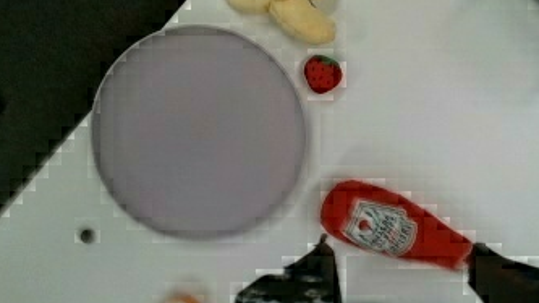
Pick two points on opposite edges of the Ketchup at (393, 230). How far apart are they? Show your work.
Physical size ~ 6.7 cm
Edge pixels: (385, 254), (406, 198)
Apparent size = sqrt((406 - 385)**2 + (254 - 198)**2) = 60 px
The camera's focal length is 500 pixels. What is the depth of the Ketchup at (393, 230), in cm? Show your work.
Distance = focal length * physical size / apparent size = 500 * 6.7 / 60 = 55.8 cm
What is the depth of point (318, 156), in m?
0.581
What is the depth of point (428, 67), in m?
0.592
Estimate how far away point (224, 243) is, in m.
0.576
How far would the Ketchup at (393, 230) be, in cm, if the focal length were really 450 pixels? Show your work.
Distance = focal length * physical size / apparent size = 450 * 6.7 / 60 = 50.2 cm
